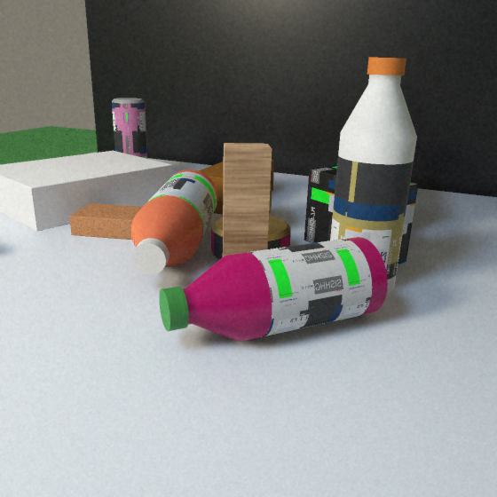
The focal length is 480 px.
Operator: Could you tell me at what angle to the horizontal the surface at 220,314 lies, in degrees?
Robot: 88 deg
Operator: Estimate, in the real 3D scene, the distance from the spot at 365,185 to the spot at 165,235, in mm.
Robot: 182 millimeters
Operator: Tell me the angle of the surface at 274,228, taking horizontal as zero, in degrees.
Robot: 1 deg
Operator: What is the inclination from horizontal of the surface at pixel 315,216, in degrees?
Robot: 90 deg
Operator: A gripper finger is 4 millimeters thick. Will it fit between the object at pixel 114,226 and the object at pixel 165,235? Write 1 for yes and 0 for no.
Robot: 1
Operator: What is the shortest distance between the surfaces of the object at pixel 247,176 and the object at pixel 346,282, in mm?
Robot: 34 millimeters
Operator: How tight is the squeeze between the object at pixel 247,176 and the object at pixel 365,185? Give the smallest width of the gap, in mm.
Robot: 62 millimeters
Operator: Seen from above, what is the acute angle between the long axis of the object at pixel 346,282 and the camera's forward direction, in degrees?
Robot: 65 deg
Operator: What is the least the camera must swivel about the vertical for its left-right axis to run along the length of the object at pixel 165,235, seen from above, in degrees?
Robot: 86 deg
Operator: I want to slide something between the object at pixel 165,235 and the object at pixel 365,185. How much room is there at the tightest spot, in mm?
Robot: 127 millimeters
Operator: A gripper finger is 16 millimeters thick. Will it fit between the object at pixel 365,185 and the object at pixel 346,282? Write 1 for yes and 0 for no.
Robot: 0
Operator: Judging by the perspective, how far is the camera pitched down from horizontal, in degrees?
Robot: 21 deg
